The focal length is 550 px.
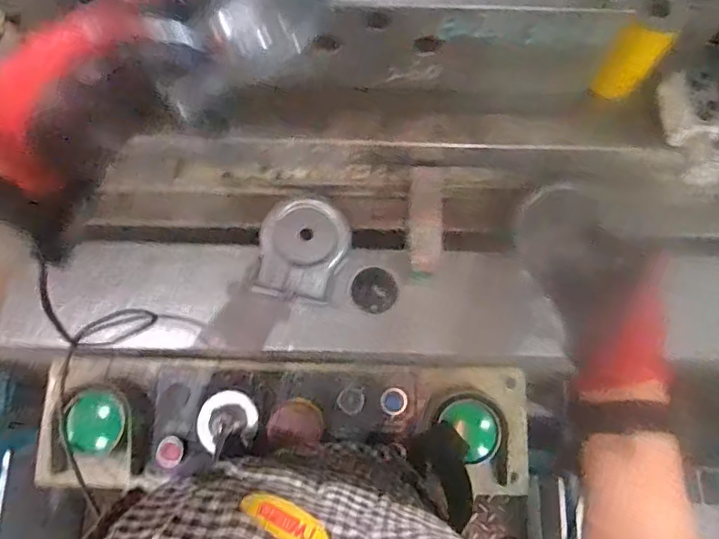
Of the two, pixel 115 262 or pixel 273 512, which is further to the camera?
pixel 115 262

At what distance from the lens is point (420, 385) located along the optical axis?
2.125 ft

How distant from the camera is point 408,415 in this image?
0.649 m

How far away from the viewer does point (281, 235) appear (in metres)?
0.615

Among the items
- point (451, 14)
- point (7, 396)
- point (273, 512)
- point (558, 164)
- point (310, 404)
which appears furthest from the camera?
point (7, 396)

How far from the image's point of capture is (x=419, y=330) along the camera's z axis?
636 mm

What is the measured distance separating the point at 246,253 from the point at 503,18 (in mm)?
366

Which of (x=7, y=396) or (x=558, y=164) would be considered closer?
(x=558, y=164)

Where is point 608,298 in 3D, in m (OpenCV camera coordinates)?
(0.271, 0.031, 0.592)

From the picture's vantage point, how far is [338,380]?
637 millimetres

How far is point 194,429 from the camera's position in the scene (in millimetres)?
637

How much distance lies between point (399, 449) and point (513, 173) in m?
0.339

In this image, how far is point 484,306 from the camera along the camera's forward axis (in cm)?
63.0

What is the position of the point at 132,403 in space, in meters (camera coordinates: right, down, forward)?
(-0.261, 0.154, 0.644)

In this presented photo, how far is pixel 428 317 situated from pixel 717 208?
38.5 cm

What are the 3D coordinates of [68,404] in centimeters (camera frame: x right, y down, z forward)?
(-32.2, 14.9, 62.0)

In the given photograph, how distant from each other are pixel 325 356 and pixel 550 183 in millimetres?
312

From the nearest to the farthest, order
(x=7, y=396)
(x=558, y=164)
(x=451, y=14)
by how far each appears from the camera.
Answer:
1. (x=451, y=14)
2. (x=558, y=164)
3. (x=7, y=396)

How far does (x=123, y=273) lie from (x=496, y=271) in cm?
42.3

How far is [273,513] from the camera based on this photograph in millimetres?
288

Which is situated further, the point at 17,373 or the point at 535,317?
the point at 17,373

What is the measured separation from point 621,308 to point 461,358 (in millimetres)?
183

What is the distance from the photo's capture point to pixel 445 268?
62.7cm
